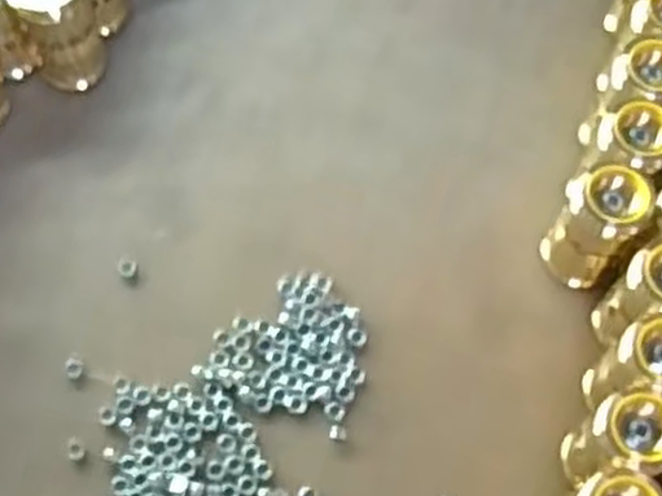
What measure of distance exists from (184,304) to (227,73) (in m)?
0.12

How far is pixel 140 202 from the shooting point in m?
0.45

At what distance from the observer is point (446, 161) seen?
0.46 meters

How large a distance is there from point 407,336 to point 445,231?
5.5cm

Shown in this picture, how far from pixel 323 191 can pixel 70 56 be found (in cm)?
13.0

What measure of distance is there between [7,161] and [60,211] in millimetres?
38

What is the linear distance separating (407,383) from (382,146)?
0.12 metres

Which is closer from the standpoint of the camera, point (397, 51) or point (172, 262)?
point (172, 262)

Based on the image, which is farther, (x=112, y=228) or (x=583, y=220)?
(x=112, y=228)

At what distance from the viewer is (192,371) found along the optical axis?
0.41 meters

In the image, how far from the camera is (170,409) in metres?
0.40

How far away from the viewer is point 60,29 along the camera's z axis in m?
0.43

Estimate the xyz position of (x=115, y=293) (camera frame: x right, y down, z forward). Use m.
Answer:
(-0.095, 0.020, 0.425)

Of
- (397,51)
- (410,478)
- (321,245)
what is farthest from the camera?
(397,51)

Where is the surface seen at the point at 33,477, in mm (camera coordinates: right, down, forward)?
(-122, 94, 392)

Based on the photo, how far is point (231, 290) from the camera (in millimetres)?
423

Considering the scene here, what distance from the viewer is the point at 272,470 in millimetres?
391

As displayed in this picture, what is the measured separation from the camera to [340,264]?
0.43 metres

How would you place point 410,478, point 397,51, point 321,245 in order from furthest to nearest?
point 397,51 > point 321,245 > point 410,478

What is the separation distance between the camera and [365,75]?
47.3 cm

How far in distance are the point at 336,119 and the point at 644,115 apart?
14.0 cm

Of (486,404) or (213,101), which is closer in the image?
(486,404)

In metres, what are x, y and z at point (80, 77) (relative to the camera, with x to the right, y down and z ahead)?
(-0.118, -0.080, 0.464)
